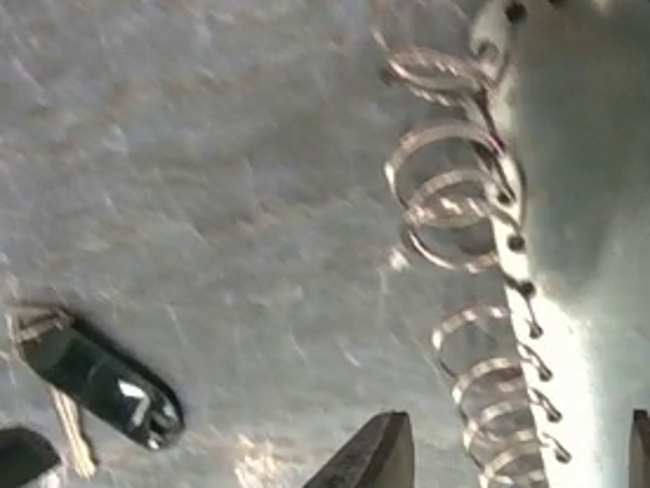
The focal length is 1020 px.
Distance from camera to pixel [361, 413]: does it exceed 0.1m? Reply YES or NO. YES
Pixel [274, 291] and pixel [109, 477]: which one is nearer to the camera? pixel [274, 291]
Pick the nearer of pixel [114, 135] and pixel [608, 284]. pixel [608, 284]
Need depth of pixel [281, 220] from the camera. roughly 0.236m
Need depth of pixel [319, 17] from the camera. roughly 0.214m
